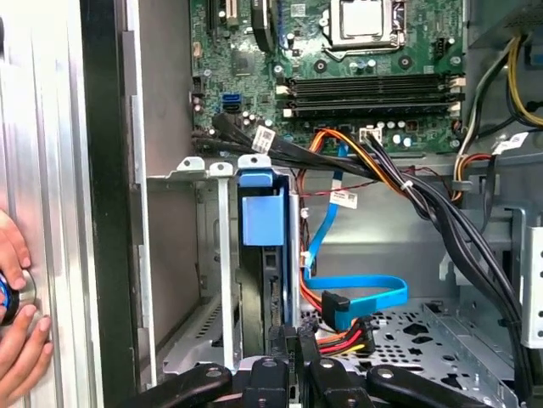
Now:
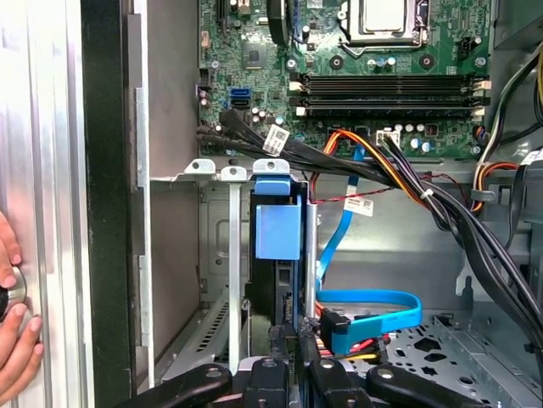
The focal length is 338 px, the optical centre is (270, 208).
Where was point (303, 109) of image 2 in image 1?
[289, 110]
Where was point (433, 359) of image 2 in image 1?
[420, 341]
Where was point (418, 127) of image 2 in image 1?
[399, 124]
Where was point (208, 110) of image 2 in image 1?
[202, 116]
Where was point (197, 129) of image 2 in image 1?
[192, 133]
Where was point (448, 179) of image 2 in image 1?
[430, 172]
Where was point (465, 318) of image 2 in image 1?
[454, 305]
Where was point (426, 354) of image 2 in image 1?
[413, 338]
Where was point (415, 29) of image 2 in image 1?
[392, 32]
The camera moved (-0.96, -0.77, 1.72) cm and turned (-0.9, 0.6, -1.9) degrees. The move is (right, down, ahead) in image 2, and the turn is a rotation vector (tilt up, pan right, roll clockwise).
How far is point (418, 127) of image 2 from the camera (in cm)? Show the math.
Match in image 1: (399, 124)
Lens distortion: small
Corrected for the turn = (399, 124) rotated by (0.9, -0.6, 1.9) degrees = (398, 123)
Disparity in x = 398 − 418 = -20 px
Pixels from centre = 398 − 270 = 128 px
Depth = (focal length × move right − pixels from centre × move ahead) ÷ disparity = (338 × (-0.96) − 128 × 1.72) ÷ (-20) = (-324.48 − 220.16) ÷ (-20) = -544.64 ÷ (-20) = 27.2 cm
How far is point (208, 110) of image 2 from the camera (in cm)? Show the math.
Match in image 1: (202, 116)
Lens distortion: small
Corrected for the turn = (202, 116) rotated by (0.9, -0.6, 1.9) degrees = (201, 108)
Disparity in x = 201 − 208 = -7 px, too small to triangulate
Estimated depth ≈ 29.5 cm
